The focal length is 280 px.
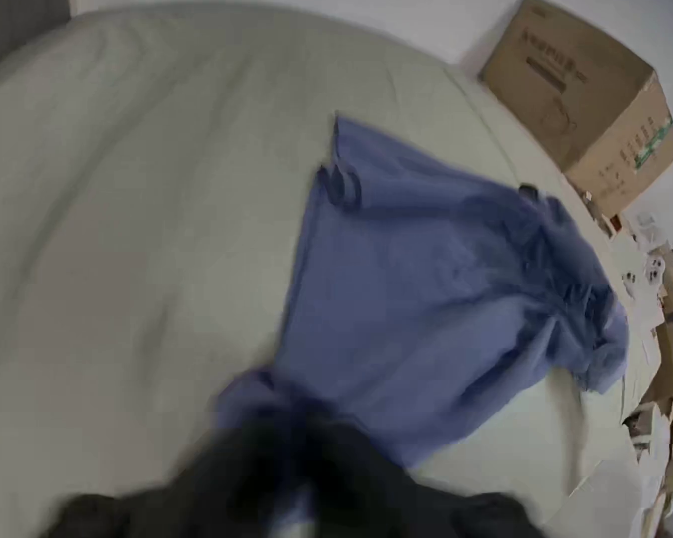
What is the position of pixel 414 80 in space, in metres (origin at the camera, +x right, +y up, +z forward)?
(0.162, 0.359, 0.462)

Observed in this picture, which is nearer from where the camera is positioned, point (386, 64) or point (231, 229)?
point (231, 229)

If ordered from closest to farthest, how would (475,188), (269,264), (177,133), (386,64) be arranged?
(269,264) < (177,133) < (475,188) < (386,64)

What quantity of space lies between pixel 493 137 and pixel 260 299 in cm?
52.1

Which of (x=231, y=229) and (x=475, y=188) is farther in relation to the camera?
(x=475, y=188)

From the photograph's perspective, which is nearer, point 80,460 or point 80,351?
point 80,460

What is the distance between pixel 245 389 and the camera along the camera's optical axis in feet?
0.365

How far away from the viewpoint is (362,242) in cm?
18.2

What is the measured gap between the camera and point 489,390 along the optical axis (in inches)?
6.05

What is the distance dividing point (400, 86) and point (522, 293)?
37.1 centimetres

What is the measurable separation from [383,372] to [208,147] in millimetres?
194

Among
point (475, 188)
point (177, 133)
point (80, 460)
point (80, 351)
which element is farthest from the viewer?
point (475, 188)

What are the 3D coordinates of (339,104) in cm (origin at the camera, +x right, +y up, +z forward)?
(1.0, 18.5, 28.8)

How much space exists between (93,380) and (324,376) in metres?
0.113

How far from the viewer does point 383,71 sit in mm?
427

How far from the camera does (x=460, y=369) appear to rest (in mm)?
155

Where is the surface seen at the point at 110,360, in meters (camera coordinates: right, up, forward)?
(-0.104, -0.042, 0.098)

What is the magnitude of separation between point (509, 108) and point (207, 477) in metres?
1.173

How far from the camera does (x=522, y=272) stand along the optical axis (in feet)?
0.781

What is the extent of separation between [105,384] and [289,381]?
8.8cm

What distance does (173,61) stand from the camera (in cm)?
25.3

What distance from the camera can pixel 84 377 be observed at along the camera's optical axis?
89 millimetres

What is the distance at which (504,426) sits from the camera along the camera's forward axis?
0.159 m
